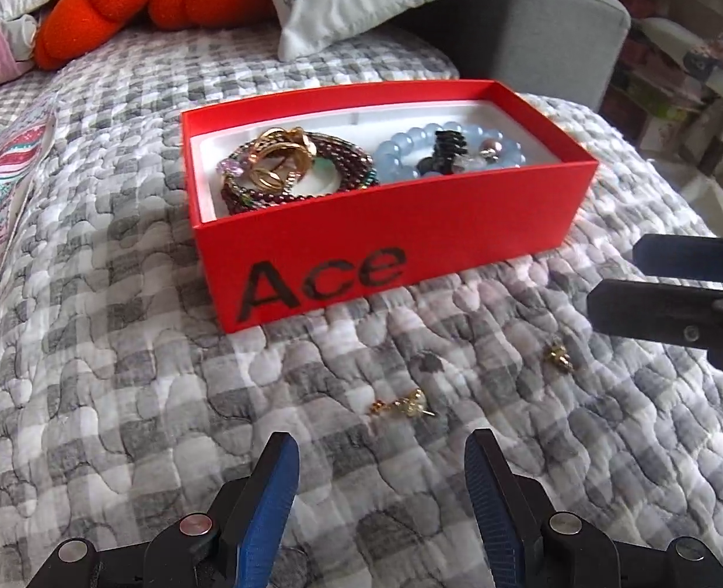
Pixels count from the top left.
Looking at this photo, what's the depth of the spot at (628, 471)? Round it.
14 centimeters
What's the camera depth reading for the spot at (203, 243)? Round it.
13 centimeters
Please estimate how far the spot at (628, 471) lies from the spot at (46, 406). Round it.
24 centimeters
